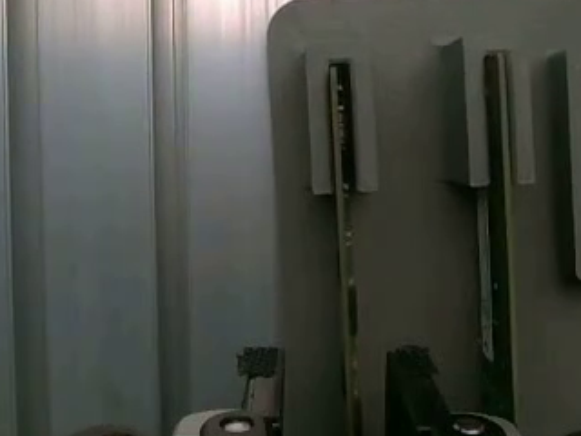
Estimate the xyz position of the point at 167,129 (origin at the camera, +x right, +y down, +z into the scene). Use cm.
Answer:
(-3.4, -2.4, 19.6)

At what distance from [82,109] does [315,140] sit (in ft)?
0.230

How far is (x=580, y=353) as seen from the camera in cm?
19.1

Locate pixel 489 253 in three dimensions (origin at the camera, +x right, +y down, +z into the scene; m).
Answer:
(0.049, 0.008, 0.180)

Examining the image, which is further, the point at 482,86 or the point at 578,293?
the point at 578,293

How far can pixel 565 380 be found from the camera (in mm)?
192

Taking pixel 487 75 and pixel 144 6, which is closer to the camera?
pixel 487 75

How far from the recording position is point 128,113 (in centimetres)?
19.5

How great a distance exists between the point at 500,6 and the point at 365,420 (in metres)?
0.113

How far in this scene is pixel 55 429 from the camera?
0.671 feet

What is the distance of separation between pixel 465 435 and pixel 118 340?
0.394ft

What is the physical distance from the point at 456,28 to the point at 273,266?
0.080 m

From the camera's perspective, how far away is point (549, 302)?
7.45 inches

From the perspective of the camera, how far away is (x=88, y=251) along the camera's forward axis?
199 mm

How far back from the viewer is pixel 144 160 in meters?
0.196

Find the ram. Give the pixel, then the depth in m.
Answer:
[344, 224], 0.170 m

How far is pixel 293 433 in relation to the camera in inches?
7.68
